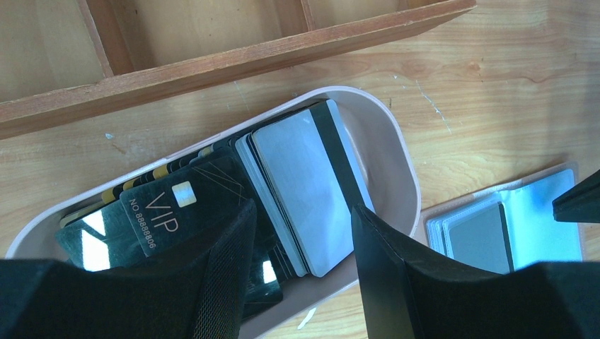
[request] How far must the fingertips go to be at the black VIP card at [175, 205] (inches)? Tell me briefly.
[reply] Approximately 2.4 inches.
